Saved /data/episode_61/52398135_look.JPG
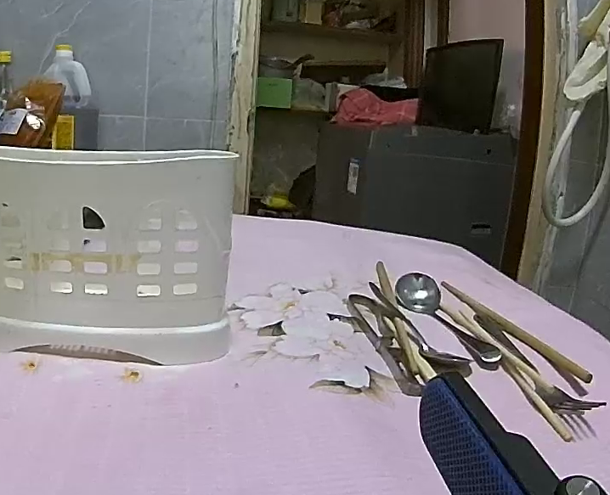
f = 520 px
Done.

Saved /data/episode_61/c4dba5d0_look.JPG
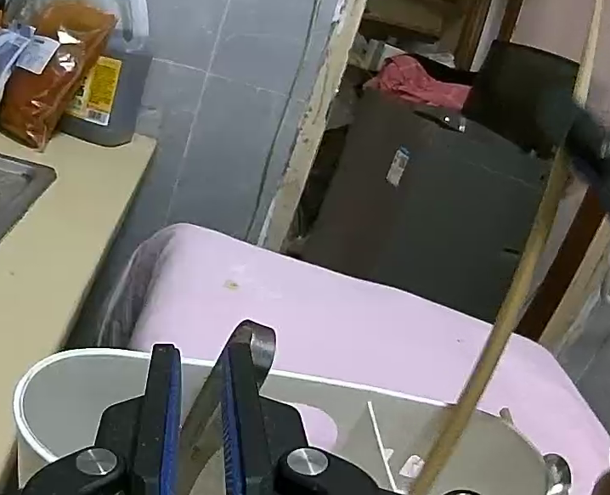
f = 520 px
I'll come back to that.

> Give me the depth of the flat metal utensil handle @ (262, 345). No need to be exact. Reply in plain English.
In camera coordinates, the flat metal utensil handle @ (262, 345) has a depth of 12cm.
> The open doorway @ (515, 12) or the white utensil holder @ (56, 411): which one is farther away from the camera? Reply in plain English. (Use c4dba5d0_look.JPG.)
Checking the open doorway @ (515, 12) against the white utensil holder @ (56, 411), the farther from the camera turns out to be the open doorway.
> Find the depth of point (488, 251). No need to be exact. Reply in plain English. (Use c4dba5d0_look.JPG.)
The depth of point (488, 251) is 141cm.
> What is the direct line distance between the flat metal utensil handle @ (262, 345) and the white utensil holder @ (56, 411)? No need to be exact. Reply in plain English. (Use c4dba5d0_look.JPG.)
The vector from the flat metal utensil handle @ (262, 345) to the white utensil holder @ (56, 411) has a length of 8cm.
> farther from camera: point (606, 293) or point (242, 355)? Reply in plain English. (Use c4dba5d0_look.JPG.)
Between point (606, 293) and point (242, 355), the one lying at greater depth is point (606, 293).
